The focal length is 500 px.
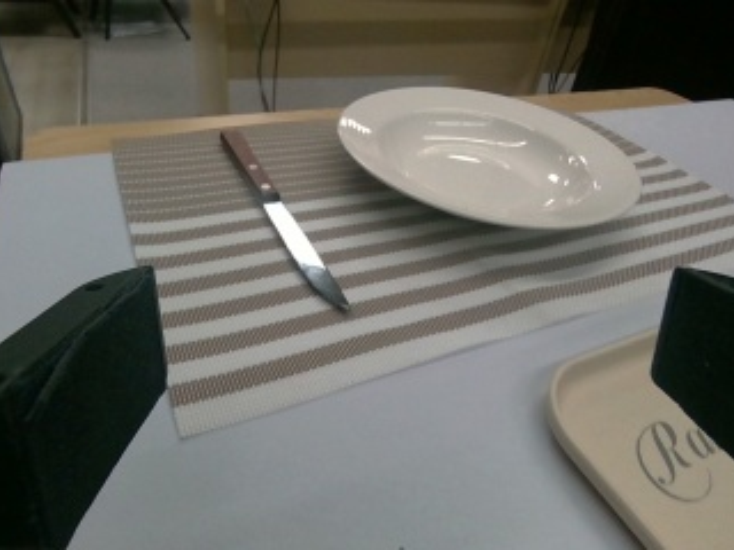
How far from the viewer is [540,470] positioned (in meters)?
0.199

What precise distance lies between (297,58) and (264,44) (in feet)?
0.352

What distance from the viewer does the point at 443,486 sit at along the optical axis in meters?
0.189

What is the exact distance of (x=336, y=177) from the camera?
365 mm

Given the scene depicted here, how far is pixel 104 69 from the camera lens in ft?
7.332

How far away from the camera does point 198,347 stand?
225 millimetres

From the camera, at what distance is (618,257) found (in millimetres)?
327

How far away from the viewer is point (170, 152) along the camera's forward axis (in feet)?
1.195

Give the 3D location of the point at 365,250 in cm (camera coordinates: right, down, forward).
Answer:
(-0.1, -1.4, 29.7)

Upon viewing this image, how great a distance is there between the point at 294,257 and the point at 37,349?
0.219 m

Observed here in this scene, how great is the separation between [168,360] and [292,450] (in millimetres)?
70

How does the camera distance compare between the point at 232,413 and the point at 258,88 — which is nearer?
the point at 232,413

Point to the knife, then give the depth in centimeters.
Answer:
[285, 218], 30.7 centimeters

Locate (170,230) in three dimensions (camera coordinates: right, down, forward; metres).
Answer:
(-0.115, -0.026, 0.290)

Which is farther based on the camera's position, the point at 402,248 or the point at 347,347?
the point at 402,248

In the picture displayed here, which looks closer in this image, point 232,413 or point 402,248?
point 232,413

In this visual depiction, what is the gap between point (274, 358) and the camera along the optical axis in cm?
22.6

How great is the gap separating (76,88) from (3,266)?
7.293 ft
